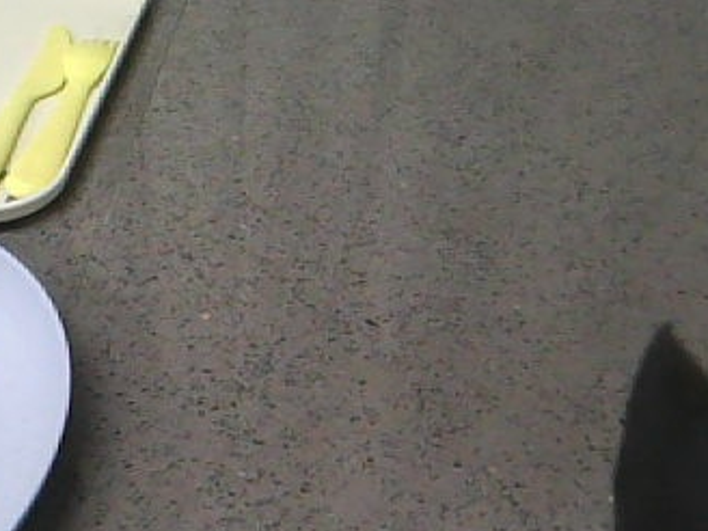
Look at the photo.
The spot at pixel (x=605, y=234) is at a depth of 0.502 m.
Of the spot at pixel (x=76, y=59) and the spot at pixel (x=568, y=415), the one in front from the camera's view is the spot at pixel (x=568, y=415).
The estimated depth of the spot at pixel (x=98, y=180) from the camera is 0.501 m.
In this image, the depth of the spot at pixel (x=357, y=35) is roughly 0.631 m.
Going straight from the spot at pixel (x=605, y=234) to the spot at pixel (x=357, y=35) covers 0.210 m.
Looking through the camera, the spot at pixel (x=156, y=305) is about 0.438 m away.
